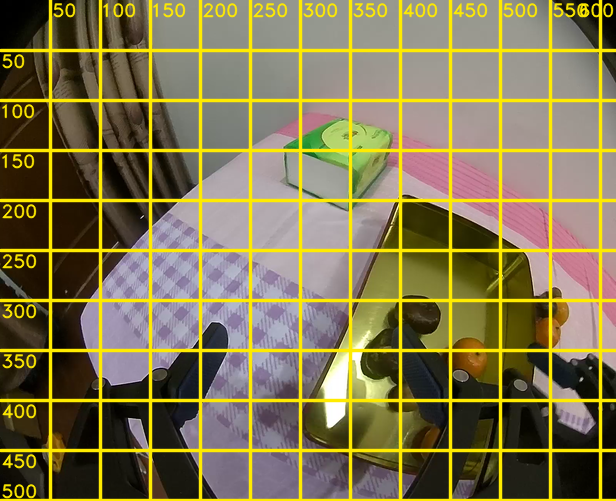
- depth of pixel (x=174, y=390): 2.4 inches.
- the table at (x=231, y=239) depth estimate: 10.0 inches.
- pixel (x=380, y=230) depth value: 10.3 inches.
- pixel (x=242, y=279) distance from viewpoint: 8.8 inches.
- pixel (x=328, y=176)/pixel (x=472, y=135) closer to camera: Pixel (x=328, y=176).
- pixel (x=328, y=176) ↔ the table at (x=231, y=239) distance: 5.2 inches.
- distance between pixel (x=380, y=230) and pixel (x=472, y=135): 12.3 inches.
